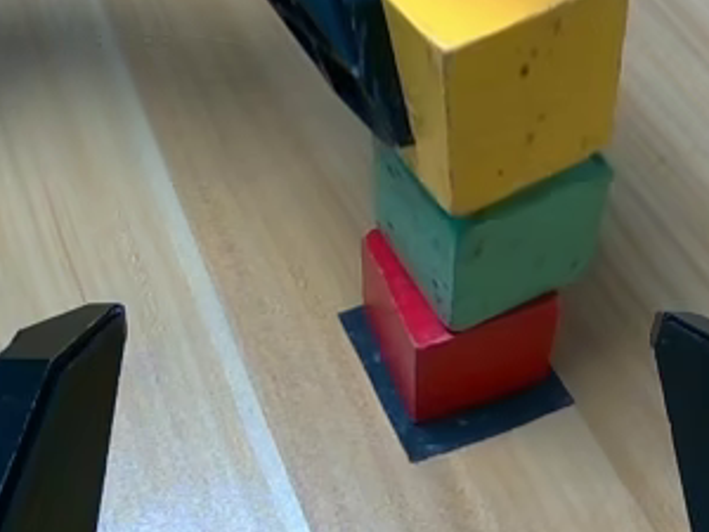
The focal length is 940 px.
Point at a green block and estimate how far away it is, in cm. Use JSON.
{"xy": [495, 237], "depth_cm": 20.6}
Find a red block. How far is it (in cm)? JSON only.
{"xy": [459, 348], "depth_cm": 23.2}
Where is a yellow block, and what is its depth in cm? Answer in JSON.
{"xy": [499, 55], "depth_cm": 16.9}
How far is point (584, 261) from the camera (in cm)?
22.7
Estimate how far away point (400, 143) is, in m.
0.191
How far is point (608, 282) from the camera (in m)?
0.278
